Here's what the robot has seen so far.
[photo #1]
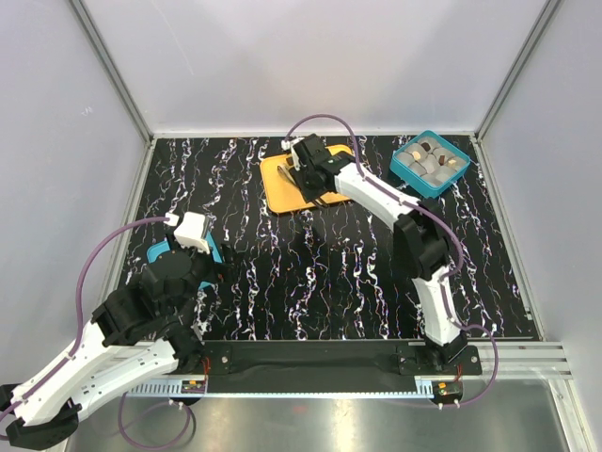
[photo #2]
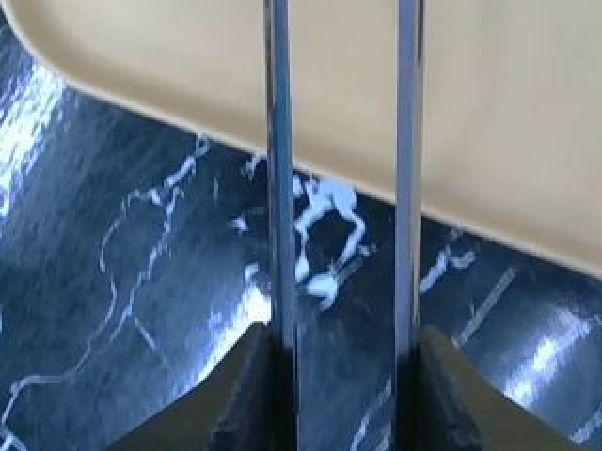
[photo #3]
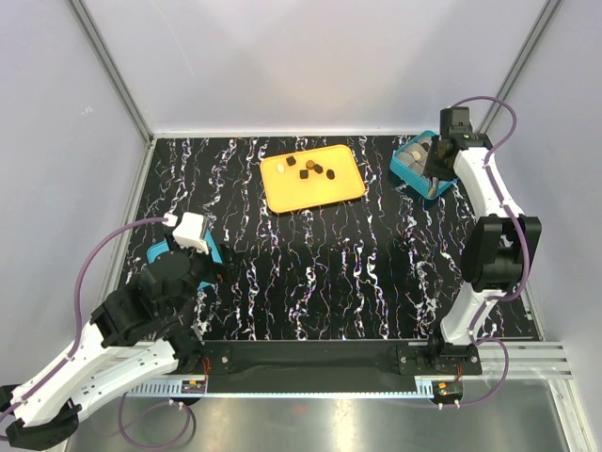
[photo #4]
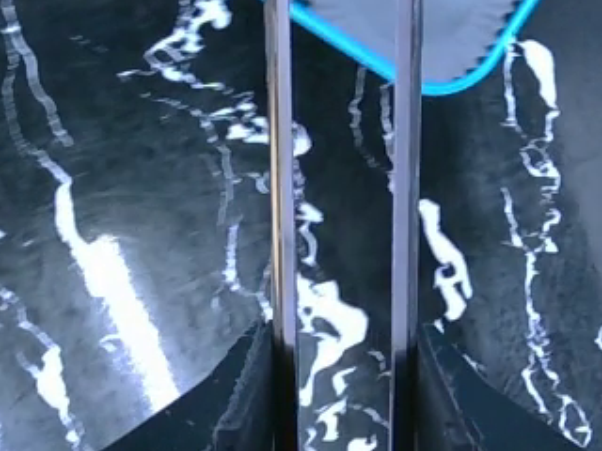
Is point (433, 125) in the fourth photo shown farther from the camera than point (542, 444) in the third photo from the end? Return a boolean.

True

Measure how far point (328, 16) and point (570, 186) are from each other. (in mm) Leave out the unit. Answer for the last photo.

117

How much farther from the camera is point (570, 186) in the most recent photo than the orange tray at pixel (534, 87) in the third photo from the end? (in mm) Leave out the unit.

64

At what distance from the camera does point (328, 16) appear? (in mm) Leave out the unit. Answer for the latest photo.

260

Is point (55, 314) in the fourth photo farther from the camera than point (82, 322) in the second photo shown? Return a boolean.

True

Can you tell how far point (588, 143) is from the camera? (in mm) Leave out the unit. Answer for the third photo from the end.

226

